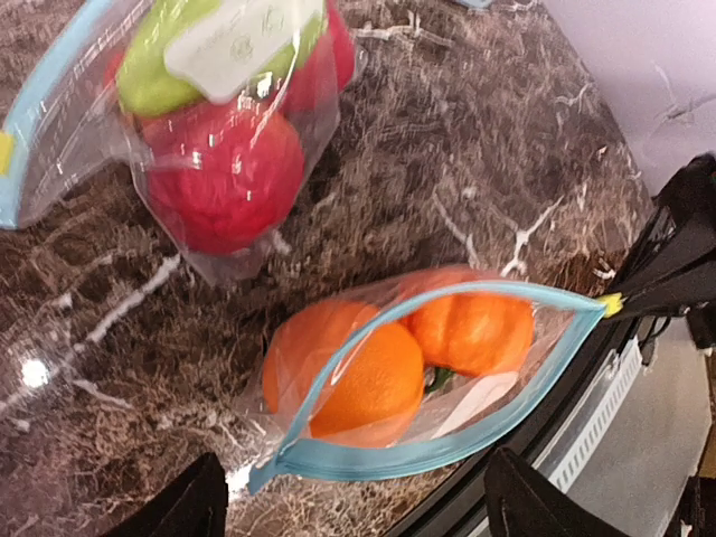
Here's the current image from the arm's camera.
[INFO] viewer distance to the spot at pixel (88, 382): 15.9 centimetres
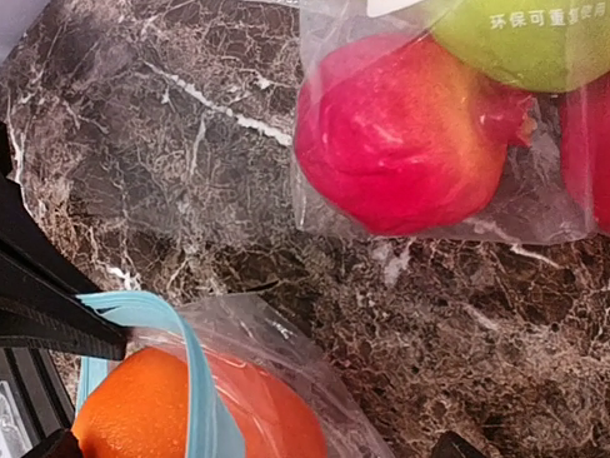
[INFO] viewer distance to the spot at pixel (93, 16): 33.0 centimetres
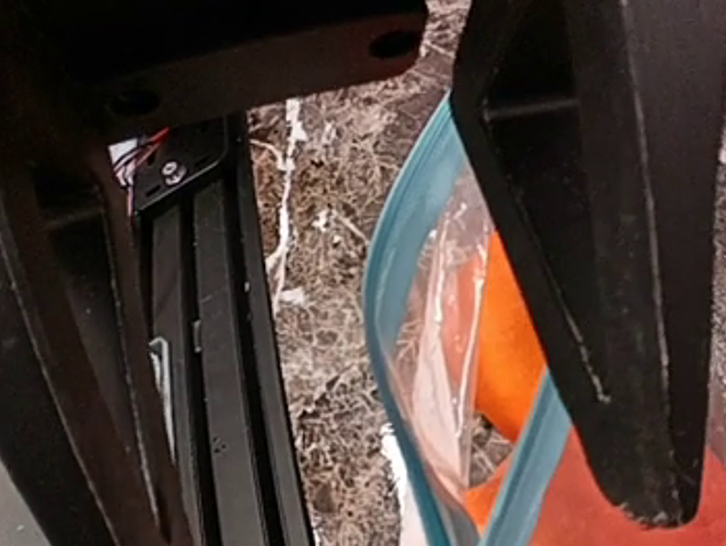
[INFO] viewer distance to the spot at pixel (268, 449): 27.9 centimetres
